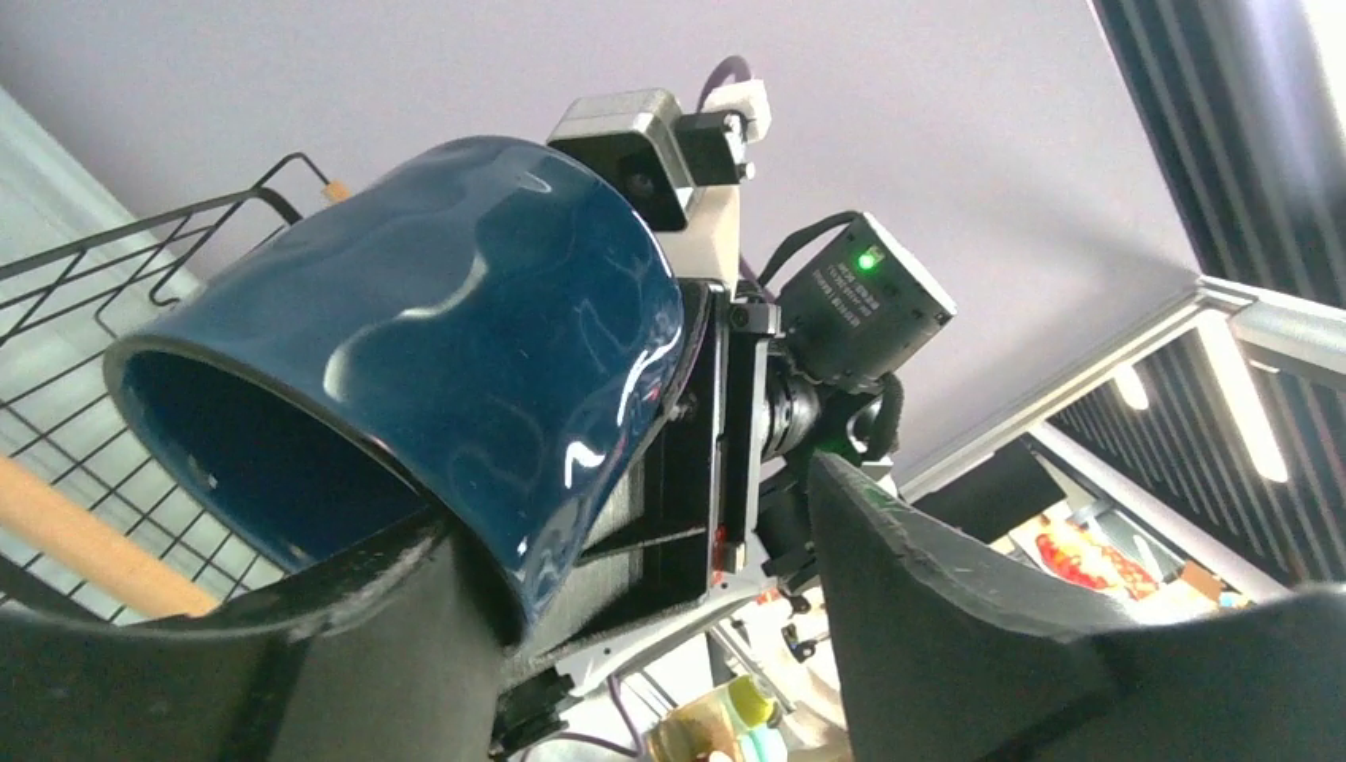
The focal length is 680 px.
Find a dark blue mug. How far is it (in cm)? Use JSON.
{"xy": [418, 364], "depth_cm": 10.6}
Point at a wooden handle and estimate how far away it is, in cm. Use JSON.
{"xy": [53, 524], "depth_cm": 24.3}
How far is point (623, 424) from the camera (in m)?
0.135
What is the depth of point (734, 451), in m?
0.222
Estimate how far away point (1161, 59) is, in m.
2.184
